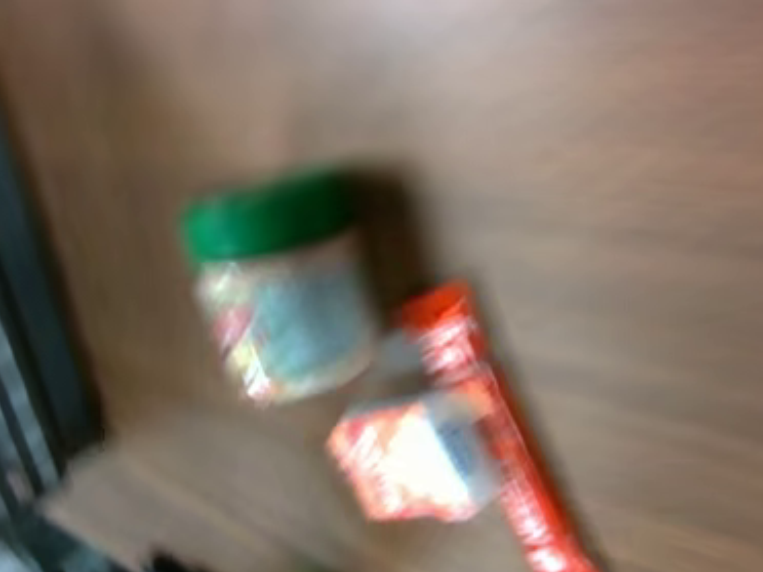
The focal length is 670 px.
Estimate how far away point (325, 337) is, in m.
0.259
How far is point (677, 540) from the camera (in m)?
0.264
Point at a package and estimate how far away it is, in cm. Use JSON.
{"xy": [439, 324], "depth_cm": 27.5}
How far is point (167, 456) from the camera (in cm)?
49.2
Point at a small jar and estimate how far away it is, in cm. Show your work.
Position in the image: (267, 234)
Edges: (259, 187), (307, 395)
Size in the image = √((307 - 259)² + (395 - 187)²) = 213 px
True size ≈ 8.1 cm
Distance from the camera = focal length × true size / size in the image = 670 × 8.1 / 213 = 25.5 cm
